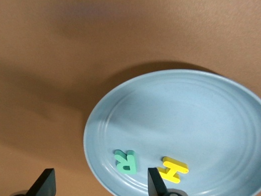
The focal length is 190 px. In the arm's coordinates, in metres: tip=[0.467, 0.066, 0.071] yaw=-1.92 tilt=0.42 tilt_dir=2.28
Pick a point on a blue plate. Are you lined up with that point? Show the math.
Blue plate: at (212, 117)
Going straight down, the gripper lands at: (116, 128)
Error right in the picture ≈ 0.099 m
Error up in the picture ≈ 0.026 m
Picture right, in the arm's axes = (cos(yaw), sin(yaw)) = (cos(-1.92), sin(-1.92)) = (-0.342, -0.940)
Picture up, in the arm's axes = (-sin(yaw), cos(yaw)) = (0.940, -0.342)
Move = error right × picture right + error up × picture up = 0.099 × (-0.342, -0.940) + 0.026 × (0.940, -0.342) = (-0.009, -0.102) m
Goal = tip + move = (0.467, 0.066) + (-0.009, -0.102) = (0.458, -0.036) m
Distance to move = √((-0.009)² + (-0.102)²) = 0.102 m
Lined up (within 0.02 m)? 0.102 ≥ 0.02, so no
